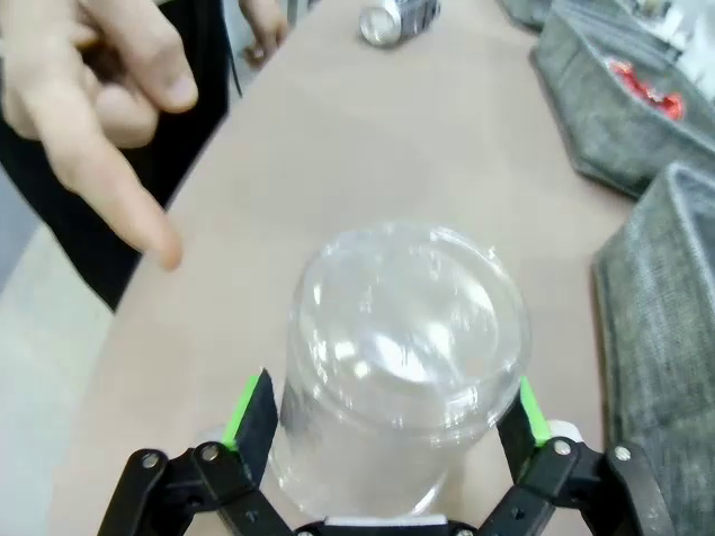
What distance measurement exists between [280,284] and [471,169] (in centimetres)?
16.7

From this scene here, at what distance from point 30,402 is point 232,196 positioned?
124.2 cm

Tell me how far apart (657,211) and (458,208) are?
12.9 cm

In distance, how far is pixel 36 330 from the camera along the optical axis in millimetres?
1059

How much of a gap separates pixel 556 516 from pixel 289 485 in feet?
0.426

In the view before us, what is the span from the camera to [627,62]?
1.395 ft

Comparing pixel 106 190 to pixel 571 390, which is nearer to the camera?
pixel 106 190

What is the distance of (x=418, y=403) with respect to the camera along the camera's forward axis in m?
0.099

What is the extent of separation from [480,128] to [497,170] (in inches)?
2.08

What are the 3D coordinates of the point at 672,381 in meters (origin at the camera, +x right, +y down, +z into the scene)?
(0.148, 0.053, 0.145)

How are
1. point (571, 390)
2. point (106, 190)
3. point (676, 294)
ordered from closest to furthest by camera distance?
point (106, 190), point (676, 294), point (571, 390)

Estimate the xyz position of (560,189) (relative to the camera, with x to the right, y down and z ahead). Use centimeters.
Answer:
(16.0, -6.3, 29.2)

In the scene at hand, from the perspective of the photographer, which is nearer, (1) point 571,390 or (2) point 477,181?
(1) point 571,390

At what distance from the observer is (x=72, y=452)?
0.146 m

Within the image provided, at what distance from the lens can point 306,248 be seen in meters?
0.231

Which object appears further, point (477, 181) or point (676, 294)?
point (477, 181)

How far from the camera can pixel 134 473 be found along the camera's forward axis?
80 millimetres

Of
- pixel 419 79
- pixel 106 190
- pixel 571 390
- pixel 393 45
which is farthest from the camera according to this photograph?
pixel 393 45

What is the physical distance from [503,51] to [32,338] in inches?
58.99

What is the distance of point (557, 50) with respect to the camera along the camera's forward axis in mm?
362

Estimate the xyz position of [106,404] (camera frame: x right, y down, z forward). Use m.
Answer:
(-0.122, 0.066, 0.163)

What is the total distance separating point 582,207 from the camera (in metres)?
0.285

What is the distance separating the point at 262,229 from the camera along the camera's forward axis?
9.23 inches
